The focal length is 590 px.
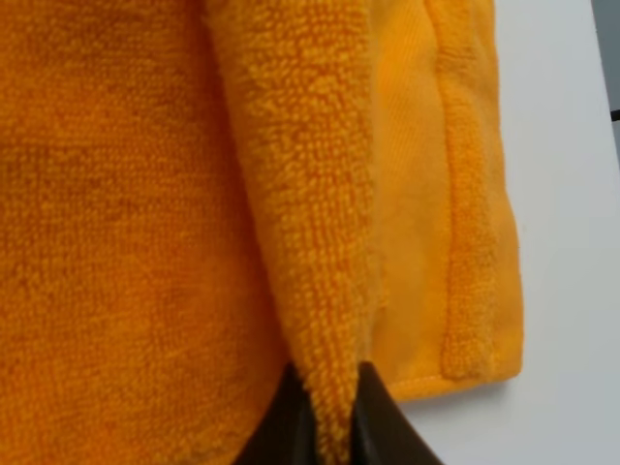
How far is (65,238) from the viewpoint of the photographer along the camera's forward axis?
0.105 metres

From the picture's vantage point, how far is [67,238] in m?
0.105

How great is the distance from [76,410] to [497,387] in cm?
12.5

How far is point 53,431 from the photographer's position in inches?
4.20

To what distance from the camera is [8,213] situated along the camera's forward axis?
0.101 metres

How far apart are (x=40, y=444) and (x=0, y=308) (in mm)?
25

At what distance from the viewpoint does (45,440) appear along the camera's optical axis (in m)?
0.106

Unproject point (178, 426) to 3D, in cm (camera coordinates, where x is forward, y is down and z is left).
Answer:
(11.4, 3.7, 2.6)

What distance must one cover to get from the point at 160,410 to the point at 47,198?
46 mm

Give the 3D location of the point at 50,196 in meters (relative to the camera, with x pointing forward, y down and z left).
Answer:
(0.103, -0.007, 0.045)

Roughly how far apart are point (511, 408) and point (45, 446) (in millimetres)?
84

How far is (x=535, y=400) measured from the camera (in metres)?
0.099

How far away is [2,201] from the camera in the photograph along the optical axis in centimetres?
10.0

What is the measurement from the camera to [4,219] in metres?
0.101

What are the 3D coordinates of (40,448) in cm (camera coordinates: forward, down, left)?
(10.5, 3.8, 4.8)

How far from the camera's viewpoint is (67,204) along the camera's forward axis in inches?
4.10

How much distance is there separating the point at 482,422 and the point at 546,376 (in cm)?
3.4
